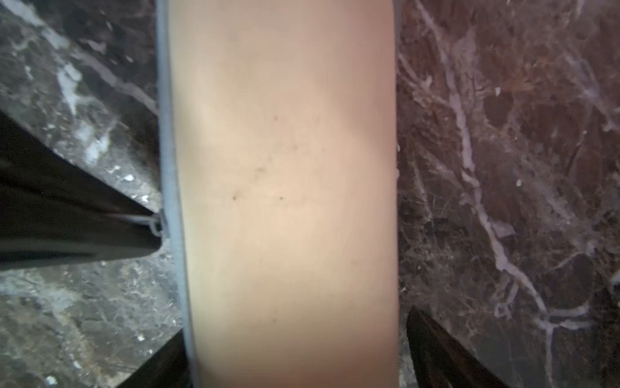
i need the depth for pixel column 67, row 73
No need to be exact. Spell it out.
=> Ten centimetres
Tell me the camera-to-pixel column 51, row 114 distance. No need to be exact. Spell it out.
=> Ten centimetres
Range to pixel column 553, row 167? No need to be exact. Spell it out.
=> Twelve centimetres
